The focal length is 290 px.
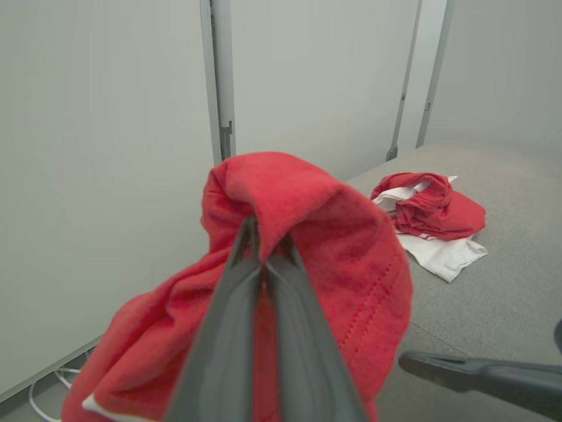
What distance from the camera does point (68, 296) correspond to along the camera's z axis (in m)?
0.560

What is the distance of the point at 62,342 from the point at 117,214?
299mm

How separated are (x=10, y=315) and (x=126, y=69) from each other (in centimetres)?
50.0

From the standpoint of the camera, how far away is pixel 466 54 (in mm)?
1123

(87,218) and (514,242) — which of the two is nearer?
(514,242)

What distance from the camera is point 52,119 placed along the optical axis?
44.4 centimetres

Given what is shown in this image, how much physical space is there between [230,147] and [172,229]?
0.841ft

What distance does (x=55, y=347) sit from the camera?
573 mm

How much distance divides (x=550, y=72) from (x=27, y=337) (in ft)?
5.465

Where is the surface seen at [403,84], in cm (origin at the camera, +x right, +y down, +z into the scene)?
(57.7, -59.9, 134.3)

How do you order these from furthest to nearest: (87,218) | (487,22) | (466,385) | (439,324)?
1. (487,22)
2. (87,218)
3. (439,324)
4. (466,385)

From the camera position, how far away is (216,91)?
0.666 meters

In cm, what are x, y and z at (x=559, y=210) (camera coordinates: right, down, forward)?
(57.4, -0.2, 58.6)

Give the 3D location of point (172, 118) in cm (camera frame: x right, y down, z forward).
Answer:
(-23.3, -20.0, 60.1)

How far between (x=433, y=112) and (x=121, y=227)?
1.338m

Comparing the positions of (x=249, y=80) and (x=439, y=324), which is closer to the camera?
(x=439, y=324)

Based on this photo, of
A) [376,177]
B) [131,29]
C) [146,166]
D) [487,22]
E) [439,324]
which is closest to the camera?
[439,324]

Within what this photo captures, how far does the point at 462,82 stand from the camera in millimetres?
1172

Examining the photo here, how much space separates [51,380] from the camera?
619 millimetres

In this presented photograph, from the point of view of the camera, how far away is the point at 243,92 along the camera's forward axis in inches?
27.97

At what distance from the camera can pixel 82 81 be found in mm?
457

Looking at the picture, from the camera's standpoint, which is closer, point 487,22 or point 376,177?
point 376,177

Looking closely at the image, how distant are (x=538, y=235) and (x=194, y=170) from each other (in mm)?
703
